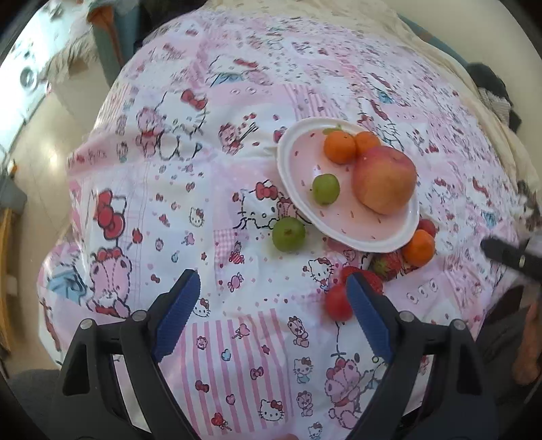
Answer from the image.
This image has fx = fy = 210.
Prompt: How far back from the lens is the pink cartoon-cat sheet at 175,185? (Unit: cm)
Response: 19.0

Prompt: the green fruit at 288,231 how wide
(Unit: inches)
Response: 1.2

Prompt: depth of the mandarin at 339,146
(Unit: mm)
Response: 241

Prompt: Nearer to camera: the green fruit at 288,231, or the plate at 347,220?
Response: green fruit

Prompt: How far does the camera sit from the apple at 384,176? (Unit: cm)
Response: 19.2

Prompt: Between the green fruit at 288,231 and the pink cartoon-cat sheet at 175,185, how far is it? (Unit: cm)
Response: 11.9

